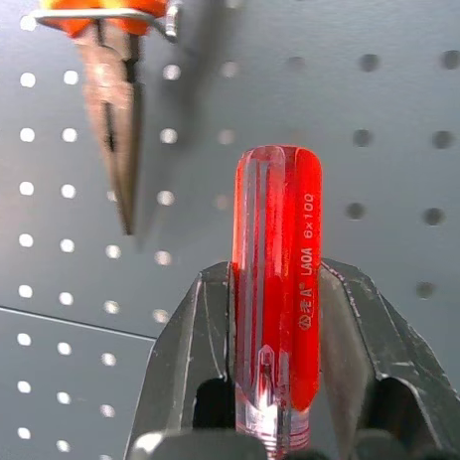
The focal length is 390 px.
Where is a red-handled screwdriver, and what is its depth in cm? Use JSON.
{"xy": [275, 289], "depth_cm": 9.5}
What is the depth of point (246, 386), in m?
0.10
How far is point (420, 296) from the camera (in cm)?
14.1
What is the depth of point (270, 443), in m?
0.10
